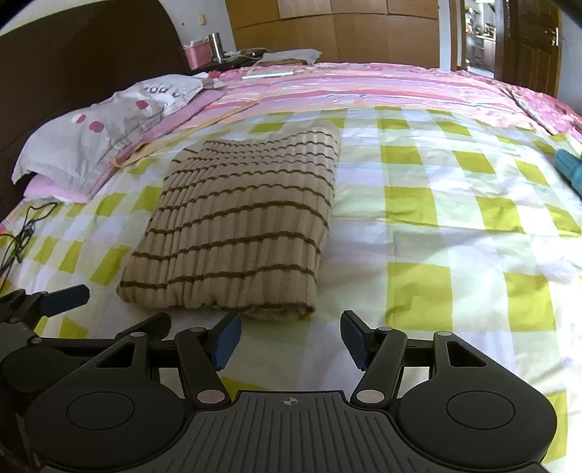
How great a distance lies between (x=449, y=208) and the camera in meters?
0.249

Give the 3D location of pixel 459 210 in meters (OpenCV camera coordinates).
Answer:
(0.178, -0.044, 0.245)

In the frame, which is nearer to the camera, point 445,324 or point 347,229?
point 445,324

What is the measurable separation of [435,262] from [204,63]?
1610 mm

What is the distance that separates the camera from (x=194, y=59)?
1.147 m

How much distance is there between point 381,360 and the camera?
0.237ft

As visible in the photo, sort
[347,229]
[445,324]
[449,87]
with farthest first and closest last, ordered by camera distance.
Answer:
[449,87], [347,229], [445,324]

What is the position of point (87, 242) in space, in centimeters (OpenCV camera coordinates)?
(-29.5, -1.4, 31.3)

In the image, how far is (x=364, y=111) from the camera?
464mm

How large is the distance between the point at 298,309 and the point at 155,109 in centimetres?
69.6

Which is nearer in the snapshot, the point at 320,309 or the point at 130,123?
the point at 320,309

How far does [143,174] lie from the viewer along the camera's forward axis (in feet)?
1.358

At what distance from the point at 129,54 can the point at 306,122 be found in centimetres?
100.8

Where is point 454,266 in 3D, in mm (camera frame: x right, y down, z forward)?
(138, 12, 200)

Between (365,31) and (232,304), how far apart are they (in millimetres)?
2252

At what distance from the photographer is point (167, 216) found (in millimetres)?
233

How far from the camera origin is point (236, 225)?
206 millimetres

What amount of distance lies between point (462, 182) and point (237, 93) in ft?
2.502

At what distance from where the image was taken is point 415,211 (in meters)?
0.254

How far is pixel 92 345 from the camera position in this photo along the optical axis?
0.324 ft

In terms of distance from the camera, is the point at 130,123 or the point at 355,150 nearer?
the point at 355,150

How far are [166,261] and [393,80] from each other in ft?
2.683

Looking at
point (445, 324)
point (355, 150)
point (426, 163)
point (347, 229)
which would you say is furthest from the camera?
point (355, 150)
